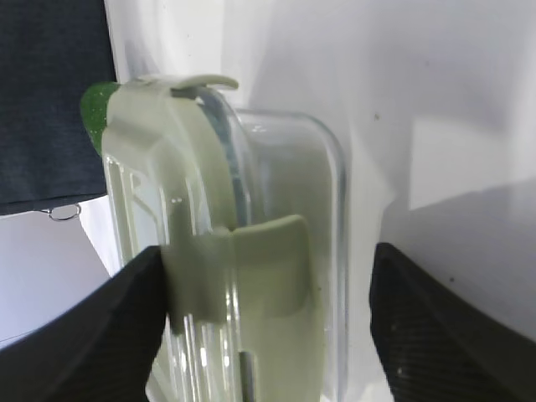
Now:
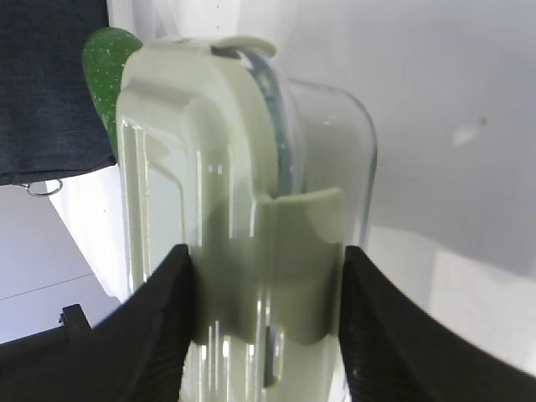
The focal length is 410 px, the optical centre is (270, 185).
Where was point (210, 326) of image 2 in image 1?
moved
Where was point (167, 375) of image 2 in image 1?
on the gripper
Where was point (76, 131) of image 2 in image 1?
[88, 159]
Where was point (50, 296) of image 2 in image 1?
hidden
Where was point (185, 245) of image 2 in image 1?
moved
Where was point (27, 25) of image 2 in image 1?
[38, 66]
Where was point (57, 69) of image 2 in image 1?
[67, 103]
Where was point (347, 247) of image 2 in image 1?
on the gripper
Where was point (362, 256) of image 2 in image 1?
on the gripper
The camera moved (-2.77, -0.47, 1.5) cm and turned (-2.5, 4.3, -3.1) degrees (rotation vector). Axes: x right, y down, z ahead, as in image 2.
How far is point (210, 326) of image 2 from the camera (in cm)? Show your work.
Same point in image 1: it moved, so can't triangulate
Depth ≈ 11.0 cm
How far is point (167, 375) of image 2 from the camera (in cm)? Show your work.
Same point in image 1: it moves with the camera, so can't triangulate
Depth ≈ 8.2 cm
